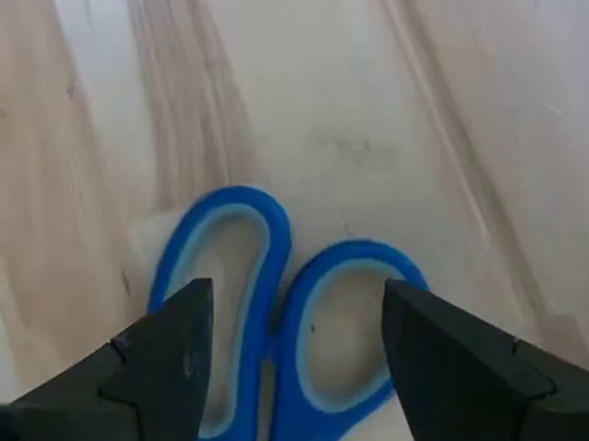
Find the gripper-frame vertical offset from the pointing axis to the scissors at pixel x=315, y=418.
down 1.5 in
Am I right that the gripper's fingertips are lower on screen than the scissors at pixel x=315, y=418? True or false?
false
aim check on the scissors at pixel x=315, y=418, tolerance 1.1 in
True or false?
false
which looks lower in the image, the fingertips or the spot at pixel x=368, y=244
the fingertips
